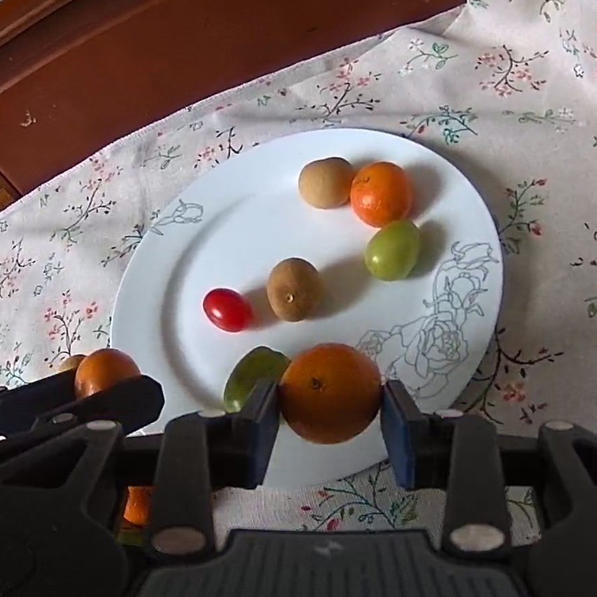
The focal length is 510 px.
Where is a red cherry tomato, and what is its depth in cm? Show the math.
Position in the image: (229, 310)
Edges: (209, 291), (246, 328)
Span in the image = sqrt((246 - 209)**2 + (328 - 291)**2) = 52 px
Real span ~ 2.6 cm
Depth = focal length * real span / span in the image = 510 * 2.6 / 52 = 25.5 cm
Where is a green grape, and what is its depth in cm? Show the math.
Position in the image: (392, 251)
Edges: (392, 222), (392, 281)
Span in the image = 281 - 222 = 59 px
Real span ~ 2.7 cm
Depth = focal length * real span / span in the image = 510 * 2.7 / 59 = 23.3 cm
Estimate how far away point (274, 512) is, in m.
0.195
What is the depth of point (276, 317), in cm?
24.8
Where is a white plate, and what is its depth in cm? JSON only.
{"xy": [171, 292], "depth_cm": 27.4}
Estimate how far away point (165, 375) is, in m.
0.242
